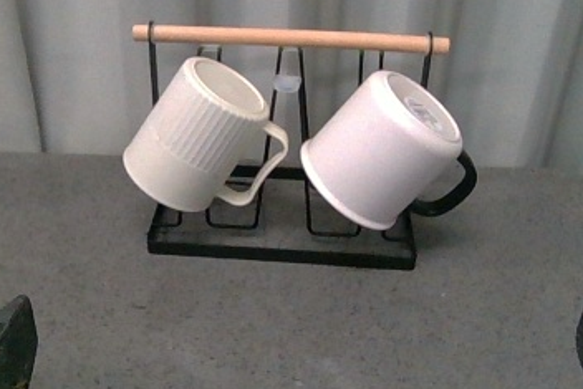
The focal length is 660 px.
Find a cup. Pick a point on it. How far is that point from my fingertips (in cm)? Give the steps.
Where the fingertips would meet: pixel (291, 313), depth ≈ 10.0 cm
Cup: pixel (211, 115), depth ≈ 47.1 cm
Ahead = object depth − fingertip depth = 47.1 − 10.0 = 37.1 cm
Right of the fingertips ≈ -2.8 cm
Down from the fingertips ≈ -5.8 cm
Straight-line distance = √(ahead² + right² + down²) = √(37.1² + (-2.8)² + (-5.8)²) = 37.7 cm
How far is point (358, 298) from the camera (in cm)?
51.4
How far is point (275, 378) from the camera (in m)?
0.446
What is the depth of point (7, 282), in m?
0.529
